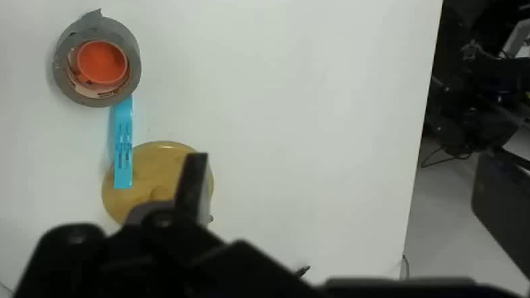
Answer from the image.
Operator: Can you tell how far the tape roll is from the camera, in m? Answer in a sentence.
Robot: The distance between the lens and the tape roll is 0.600 meters.
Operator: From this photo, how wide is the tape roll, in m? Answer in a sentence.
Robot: The tape roll is approximately 0.102 meters in width.
